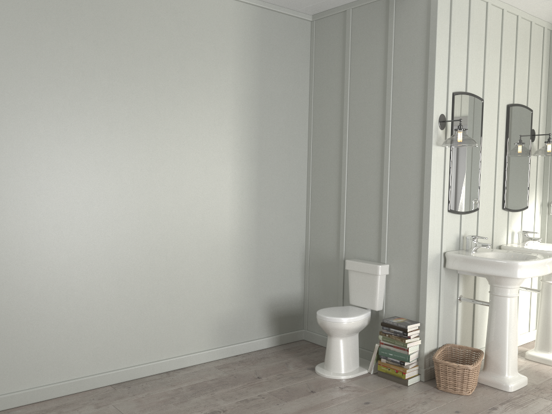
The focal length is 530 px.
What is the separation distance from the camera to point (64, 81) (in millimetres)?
3118

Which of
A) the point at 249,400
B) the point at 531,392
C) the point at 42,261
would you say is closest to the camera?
the point at 42,261

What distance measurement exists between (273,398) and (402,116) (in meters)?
2.14

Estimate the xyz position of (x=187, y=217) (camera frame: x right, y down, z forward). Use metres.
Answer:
(-0.64, 0.08, 3.76)

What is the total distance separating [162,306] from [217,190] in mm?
945

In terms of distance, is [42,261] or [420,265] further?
[420,265]

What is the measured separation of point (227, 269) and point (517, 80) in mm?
2785

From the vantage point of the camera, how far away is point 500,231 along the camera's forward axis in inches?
173

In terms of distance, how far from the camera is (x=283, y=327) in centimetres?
446

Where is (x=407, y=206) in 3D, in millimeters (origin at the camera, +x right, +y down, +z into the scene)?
(934, -4, 3829)

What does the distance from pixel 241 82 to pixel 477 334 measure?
8.79 ft

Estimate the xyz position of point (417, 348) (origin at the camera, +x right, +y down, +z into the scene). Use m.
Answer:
(0.98, 0.98, 3.73)

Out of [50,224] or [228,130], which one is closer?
[50,224]

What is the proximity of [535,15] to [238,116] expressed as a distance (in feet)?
8.60

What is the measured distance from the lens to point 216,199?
393 cm

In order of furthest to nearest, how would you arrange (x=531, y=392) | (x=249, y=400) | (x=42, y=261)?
(x=531, y=392) > (x=249, y=400) > (x=42, y=261)

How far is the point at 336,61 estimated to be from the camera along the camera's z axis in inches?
169

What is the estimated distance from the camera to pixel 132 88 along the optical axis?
135 inches

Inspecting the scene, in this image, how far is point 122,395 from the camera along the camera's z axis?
3.26 m

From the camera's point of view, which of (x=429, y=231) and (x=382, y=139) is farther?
(x=382, y=139)

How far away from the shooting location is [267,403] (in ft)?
10.7

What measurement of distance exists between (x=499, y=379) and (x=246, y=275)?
6.27 feet

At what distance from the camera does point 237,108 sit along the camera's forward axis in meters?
4.02
